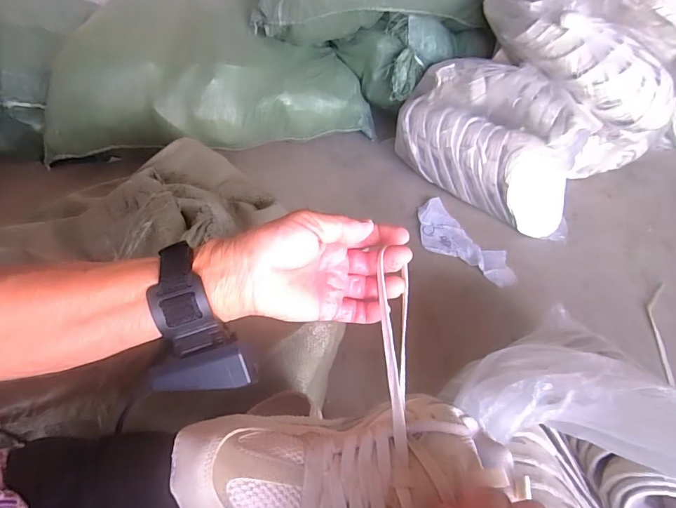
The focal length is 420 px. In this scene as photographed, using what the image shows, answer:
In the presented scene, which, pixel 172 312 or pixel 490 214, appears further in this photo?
pixel 490 214

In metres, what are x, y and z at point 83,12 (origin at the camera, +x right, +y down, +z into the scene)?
(-0.838, -0.794, 1.390)

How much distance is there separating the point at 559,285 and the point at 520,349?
0.37 metres

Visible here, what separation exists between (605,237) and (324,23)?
89.7cm

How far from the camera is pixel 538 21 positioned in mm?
896

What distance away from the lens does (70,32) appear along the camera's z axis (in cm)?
129.6

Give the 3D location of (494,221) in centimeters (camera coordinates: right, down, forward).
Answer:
(38.2, -8.0, 103.3)

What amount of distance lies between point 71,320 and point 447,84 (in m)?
1.01

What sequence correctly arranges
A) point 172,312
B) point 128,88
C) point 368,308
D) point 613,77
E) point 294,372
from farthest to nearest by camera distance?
1. point 128,88
2. point 613,77
3. point 294,372
4. point 368,308
5. point 172,312

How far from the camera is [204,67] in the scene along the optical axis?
1.12 meters

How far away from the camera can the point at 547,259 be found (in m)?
0.95

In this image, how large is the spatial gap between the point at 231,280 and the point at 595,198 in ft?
3.59

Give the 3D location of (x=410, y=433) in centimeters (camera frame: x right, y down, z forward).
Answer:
(5.0, 12.3, 28.8)

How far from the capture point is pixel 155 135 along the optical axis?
1141 millimetres

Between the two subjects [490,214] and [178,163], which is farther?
[490,214]

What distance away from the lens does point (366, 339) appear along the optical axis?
2.668 ft

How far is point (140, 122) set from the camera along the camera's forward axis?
1.12m

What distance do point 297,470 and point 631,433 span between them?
32.7 cm

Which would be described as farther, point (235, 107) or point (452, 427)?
point (235, 107)

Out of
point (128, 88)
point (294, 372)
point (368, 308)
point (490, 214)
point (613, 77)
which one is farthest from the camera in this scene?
point (128, 88)

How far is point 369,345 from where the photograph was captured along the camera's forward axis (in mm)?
806

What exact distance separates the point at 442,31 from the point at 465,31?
0.09m

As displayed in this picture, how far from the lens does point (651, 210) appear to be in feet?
3.43
